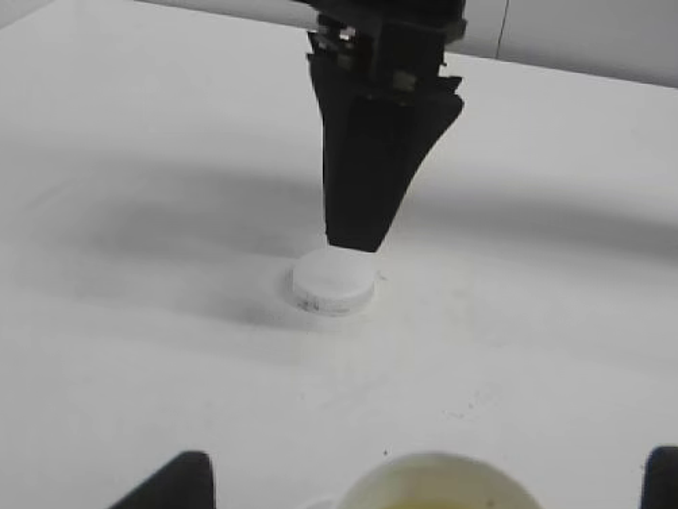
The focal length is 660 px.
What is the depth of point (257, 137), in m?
0.423
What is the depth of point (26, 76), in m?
0.450
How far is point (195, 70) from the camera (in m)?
0.487
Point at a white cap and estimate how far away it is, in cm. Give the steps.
Pixel: (331, 277)
Opposite edges: (293, 280), (373, 280)
Apparent size = 373 − 293 = 80 px
Real size ≈ 3.7 cm
Depth = focal length × real size / apparent size = 660 × 3.7 / 80 = 30.5 cm
